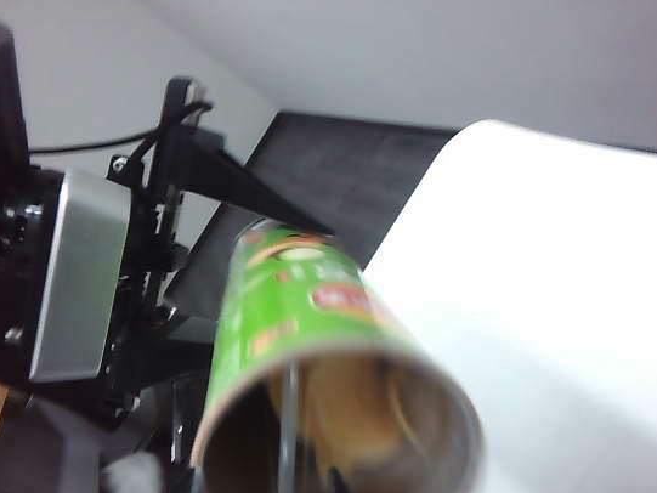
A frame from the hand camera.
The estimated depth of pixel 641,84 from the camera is 99.9 cm.
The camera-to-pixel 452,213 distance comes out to 55.3 cm.
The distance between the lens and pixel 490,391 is 40.7 cm.
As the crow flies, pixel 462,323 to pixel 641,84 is 77.4 cm.
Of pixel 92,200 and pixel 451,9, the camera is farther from pixel 451,9.
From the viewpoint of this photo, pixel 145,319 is 28.6 cm away.
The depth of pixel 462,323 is 46.6 cm.
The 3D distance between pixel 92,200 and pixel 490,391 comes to 31.6 cm.
